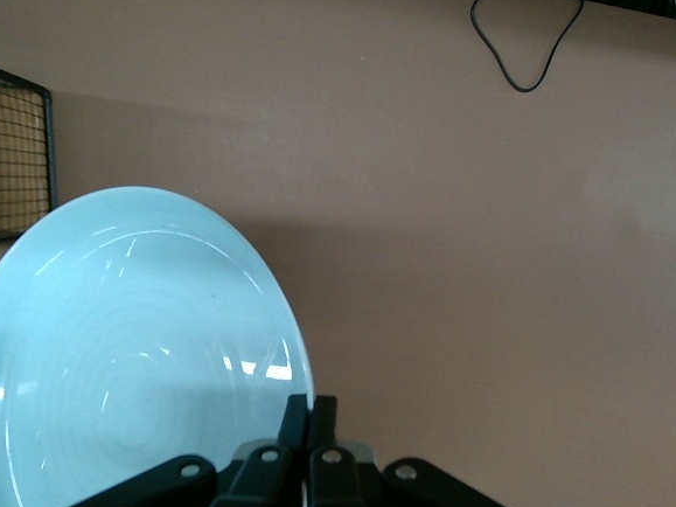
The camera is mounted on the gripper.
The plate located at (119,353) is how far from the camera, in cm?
About 18.1 centimetres from the camera.
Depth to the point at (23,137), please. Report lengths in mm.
The camera is 484 millimetres from the point at (23,137).
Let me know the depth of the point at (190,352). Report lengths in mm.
About 179 millimetres.
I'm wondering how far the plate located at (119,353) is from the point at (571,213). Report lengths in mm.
Approximately 596 millimetres.
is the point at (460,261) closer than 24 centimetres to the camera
No.
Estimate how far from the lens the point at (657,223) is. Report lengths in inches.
Somewhere near 24.6 inches.
